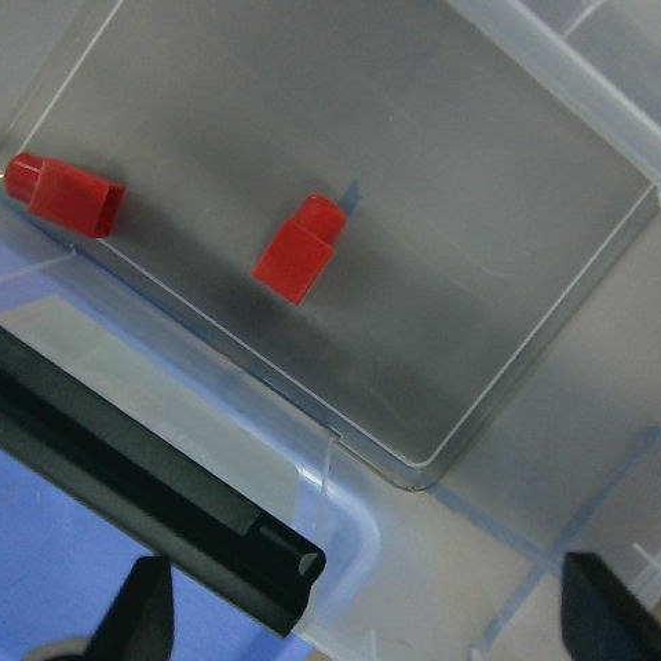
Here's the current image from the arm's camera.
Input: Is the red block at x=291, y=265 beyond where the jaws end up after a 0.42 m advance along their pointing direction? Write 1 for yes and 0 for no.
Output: 0
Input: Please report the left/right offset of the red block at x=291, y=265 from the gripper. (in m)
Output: 0.028 m left
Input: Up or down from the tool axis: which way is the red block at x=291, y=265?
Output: up
